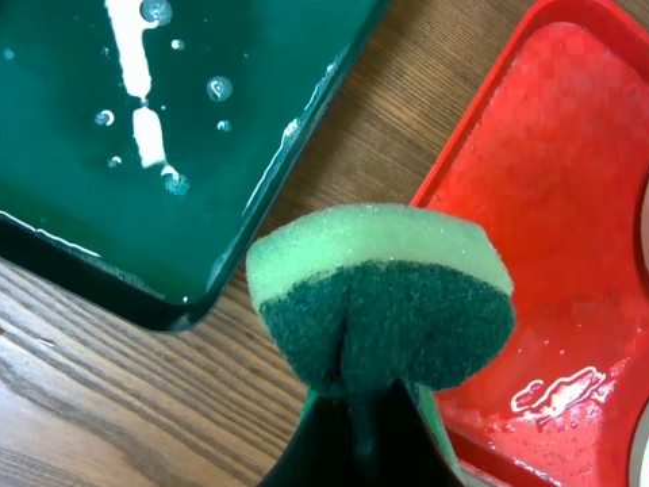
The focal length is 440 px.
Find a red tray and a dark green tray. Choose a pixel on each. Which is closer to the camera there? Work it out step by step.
Red tray: at (588, 95), depth ≈ 28.9 cm
Dark green tray: at (119, 209), depth ≈ 23.6 cm
Comparison: 23.6 < 28.9
Answer: dark green tray
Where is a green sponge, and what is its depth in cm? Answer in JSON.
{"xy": [381, 284], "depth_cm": 7.5}
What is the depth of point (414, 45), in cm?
26.7
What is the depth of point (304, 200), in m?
0.26
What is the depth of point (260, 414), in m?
0.26
